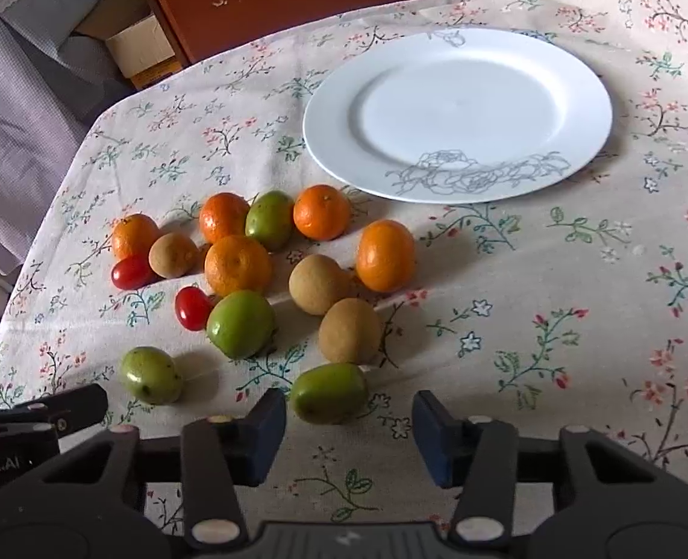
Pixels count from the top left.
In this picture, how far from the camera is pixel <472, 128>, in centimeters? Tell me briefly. Pixel <472, 128> is at a depth of 26.1 centimeters.
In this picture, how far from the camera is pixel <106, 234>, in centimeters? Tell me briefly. Pixel <106, 234> is at a depth of 30.8 centimeters.
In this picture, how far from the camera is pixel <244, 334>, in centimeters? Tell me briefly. Pixel <244, 334> is at a depth of 19.5 centimeters.
